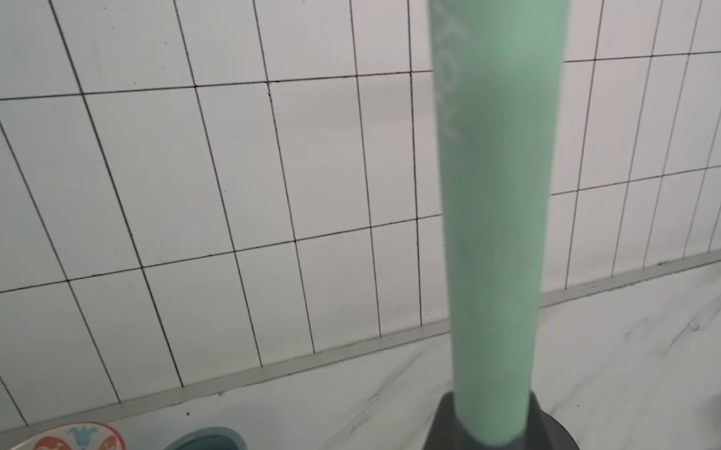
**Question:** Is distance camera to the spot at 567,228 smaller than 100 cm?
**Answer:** yes

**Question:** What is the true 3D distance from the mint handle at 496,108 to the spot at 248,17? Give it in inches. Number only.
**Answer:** 15.2

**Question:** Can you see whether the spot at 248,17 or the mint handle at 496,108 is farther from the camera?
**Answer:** spot at 248,17

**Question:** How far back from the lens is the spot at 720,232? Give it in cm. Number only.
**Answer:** 56.7

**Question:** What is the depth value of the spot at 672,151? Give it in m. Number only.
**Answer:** 0.489

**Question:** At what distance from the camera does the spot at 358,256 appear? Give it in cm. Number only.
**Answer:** 51.4

